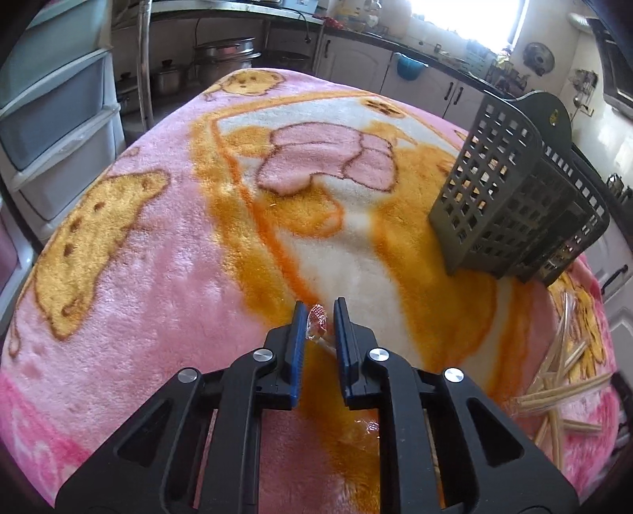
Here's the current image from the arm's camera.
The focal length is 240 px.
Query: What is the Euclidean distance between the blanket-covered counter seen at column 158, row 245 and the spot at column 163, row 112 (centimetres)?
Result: Just about 68.5 cm.
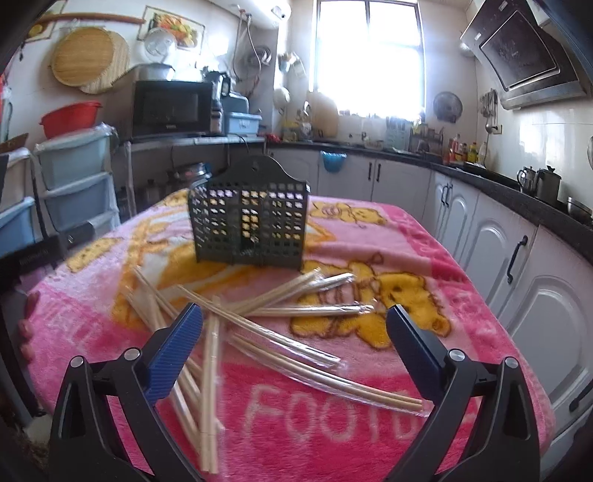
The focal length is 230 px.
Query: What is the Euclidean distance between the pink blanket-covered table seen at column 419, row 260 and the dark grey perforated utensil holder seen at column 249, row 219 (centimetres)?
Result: Just about 29.2 cm.
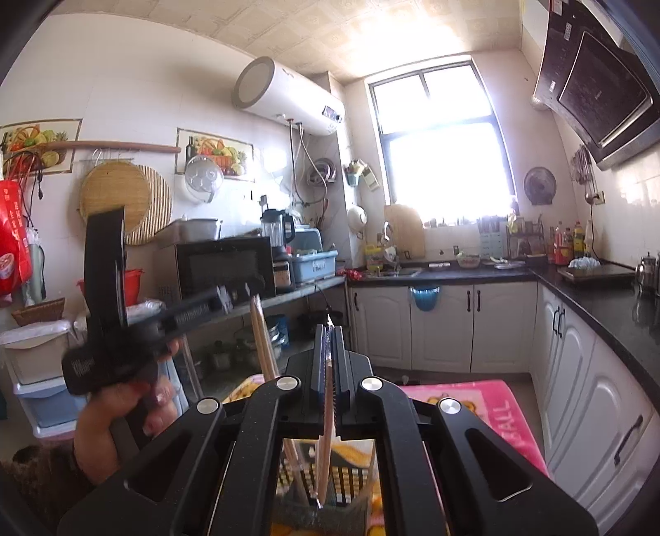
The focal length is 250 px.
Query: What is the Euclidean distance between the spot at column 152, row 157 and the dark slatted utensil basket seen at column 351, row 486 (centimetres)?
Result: Just about 147.9 cm.
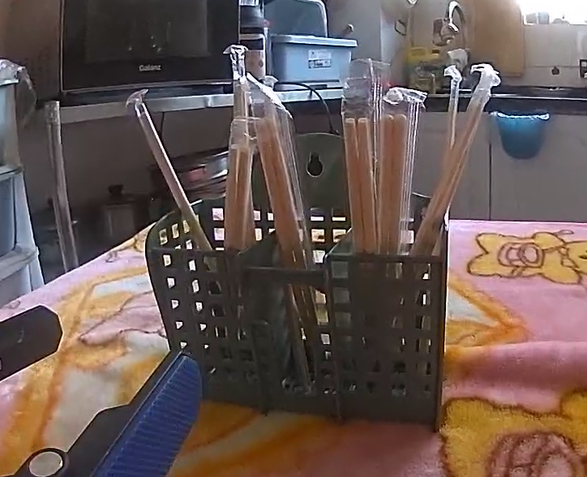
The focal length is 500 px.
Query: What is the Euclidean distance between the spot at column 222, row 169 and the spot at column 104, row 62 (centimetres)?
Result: Just about 41.0 cm.
